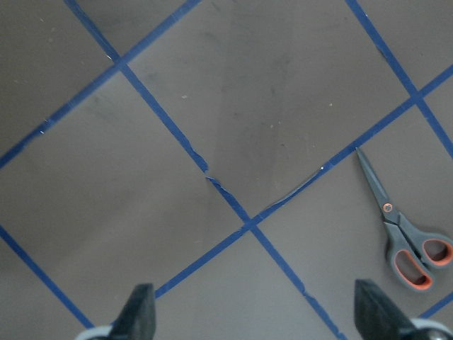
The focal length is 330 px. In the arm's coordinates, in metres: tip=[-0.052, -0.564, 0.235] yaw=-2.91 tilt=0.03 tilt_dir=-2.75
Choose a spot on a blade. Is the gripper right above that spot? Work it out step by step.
Blade: at (389, 212)
Where the gripper would land: (233, 198)
Error right in the picture ≈ 0.184 m
Error up in the picture ≈ -0.021 m
Picture right, in the arm's axes = (cos(yaw), sin(yaw)) = (cos(-2.91), sin(-2.91)) = (-0.973, -0.230)
Picture up, in the arm's axes = (-sin(yaw), cos(yaw)) = (0.230, -0.973)
Move = error right × picture right + error up × picture up = 0.184 × (-0.973, -0.230) + (-0.021) × (0.230, -0.973) = (-0.184, -0.022) m
Goal = tip + move = (-0.052, -0.564) + (-0.184, -0.022) = (-0.236, -0.586) m
Distance to move = √((-0.184)² + (-0.022)²) = 0.185 m
Lined up (within 0.02 m)? 0.185 ≥ 0.02, so no
